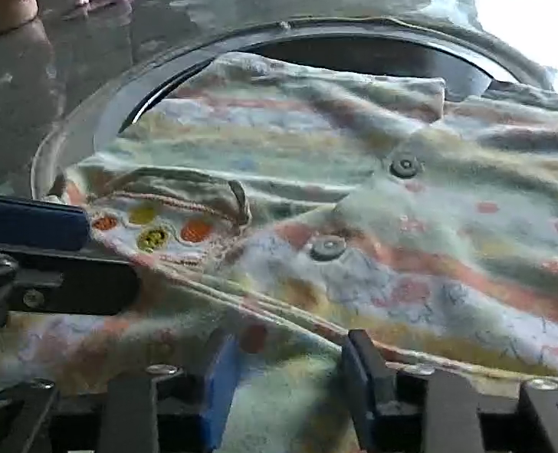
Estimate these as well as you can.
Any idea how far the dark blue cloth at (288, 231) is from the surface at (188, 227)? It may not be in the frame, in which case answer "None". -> None
The surface at (222, 287) is how far from the surface at (369, 58)? -> 246 mm
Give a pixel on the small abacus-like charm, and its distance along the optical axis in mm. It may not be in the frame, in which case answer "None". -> None
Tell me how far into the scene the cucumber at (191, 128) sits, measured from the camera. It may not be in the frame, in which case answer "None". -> None
Locate the shirt with one point. It may not be in the frame, in which case answer "None". -> (442, 231)
